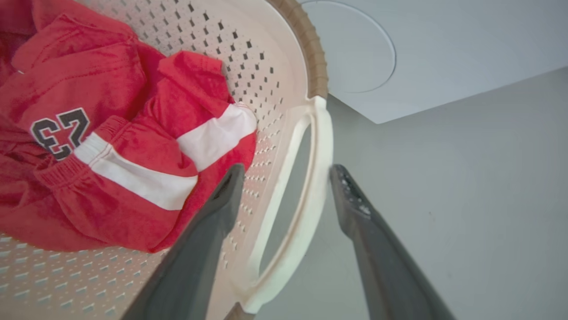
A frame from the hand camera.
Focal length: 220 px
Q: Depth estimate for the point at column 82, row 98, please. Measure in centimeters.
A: roughly 16.7 centimeters
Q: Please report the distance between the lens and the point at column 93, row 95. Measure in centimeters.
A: roughly 17.0 centimeters
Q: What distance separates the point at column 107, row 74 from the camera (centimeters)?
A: roughly 17.3 centimeters
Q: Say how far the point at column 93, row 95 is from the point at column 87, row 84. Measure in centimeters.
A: roughly 0.9 centimeters
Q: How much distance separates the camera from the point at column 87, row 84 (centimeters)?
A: roughly 16.7 centimeters
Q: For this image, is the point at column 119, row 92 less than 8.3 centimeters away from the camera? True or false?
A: false
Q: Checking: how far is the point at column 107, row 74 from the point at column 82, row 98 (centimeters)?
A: roughly 2.7 centimeters
